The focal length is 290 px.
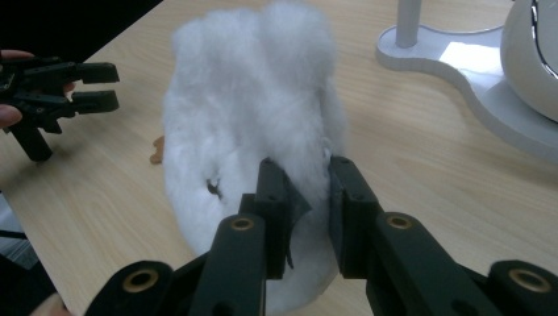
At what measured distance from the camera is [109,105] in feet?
1.030

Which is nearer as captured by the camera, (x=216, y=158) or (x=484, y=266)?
(x=216, y=158)

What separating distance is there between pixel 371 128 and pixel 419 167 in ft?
0.174

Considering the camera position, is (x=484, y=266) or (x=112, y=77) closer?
(x=484, y=266)

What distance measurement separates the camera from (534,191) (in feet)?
0.624

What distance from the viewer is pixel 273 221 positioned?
2.97 inches

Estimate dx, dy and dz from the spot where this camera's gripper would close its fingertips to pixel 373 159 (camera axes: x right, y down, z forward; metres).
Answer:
(0.069, -0.005, 0.122)

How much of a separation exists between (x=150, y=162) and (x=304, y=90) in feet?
0.837

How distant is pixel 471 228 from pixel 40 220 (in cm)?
39.4

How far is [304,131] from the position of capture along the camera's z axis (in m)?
0.088

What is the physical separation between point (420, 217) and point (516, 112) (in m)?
0.106

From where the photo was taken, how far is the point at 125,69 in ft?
1.383

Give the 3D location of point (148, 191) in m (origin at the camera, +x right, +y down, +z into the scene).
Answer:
(-0.128, 0.033, 0.281)

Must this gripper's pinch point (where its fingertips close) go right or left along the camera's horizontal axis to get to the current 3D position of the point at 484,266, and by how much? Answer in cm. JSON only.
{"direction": "right", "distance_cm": 11.9}

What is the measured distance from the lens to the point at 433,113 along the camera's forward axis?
0.243 m

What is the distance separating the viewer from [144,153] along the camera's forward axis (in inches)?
12.28

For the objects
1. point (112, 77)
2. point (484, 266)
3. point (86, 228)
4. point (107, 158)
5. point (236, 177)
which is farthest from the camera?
point (112, 77)

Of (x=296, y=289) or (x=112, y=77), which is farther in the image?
(x=112, y=77)

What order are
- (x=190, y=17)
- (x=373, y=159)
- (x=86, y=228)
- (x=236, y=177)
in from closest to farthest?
(x=236, y=177) < (x=373, y=159) < (x=86, y=228) < (x=190, y=17)

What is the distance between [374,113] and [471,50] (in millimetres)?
100

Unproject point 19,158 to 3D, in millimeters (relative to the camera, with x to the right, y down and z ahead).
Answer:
(-336, 1, 368)

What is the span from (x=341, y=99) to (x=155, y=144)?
0.201 meters

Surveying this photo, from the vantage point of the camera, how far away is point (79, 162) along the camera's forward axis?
332 mm

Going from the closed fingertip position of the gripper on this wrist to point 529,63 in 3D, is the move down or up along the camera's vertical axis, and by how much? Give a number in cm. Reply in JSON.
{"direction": "up", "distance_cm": 6.4}

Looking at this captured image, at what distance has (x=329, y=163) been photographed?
95 millimetres

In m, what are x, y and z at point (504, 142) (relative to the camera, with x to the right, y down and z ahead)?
(0.170, -0.011, 0.213)

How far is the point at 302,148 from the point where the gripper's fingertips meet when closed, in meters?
0.026
